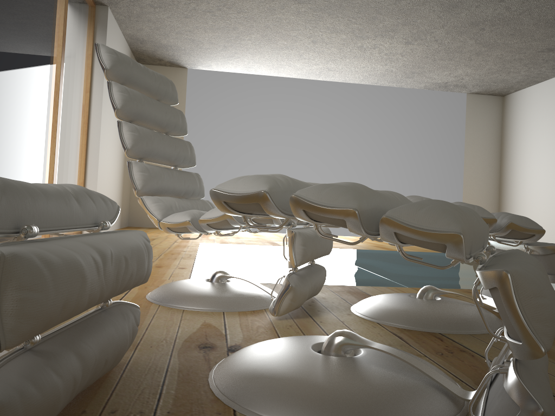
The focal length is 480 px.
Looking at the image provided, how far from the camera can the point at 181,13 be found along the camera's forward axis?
523 cm

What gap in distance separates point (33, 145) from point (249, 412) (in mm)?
3396

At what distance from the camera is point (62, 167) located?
14.3ft

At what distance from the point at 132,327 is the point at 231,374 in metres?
0.24

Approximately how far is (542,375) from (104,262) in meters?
0.74

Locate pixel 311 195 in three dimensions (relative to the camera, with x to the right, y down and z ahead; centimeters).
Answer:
(6, 0, 80)

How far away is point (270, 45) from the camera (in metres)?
6.13

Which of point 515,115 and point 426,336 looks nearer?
point 426,336

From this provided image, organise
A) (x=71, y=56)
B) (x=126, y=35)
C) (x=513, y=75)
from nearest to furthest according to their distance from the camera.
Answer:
(x=71, y=56)
(x=126, y=35)
(x=513, y=75)

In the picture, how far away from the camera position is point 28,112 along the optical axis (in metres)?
3.49

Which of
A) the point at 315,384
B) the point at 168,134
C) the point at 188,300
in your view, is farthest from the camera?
the point at 168,134

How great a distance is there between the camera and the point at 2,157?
3109mm

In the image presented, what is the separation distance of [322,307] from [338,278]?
860 mm

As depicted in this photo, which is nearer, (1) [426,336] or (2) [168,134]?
(1) [426,336]

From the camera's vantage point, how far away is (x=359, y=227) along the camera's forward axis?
0.78m

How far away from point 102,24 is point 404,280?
4.21 meters

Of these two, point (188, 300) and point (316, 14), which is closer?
point (188, 300)

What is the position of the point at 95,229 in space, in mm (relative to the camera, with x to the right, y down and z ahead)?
(-385, 77, 1018)

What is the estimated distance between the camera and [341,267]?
3.23 m

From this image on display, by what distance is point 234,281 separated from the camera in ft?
6.41

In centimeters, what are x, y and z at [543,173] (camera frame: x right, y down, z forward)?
(386, -30, 696)

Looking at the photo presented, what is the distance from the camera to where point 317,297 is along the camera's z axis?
2.05 m

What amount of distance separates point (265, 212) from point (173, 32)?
5.45 metres
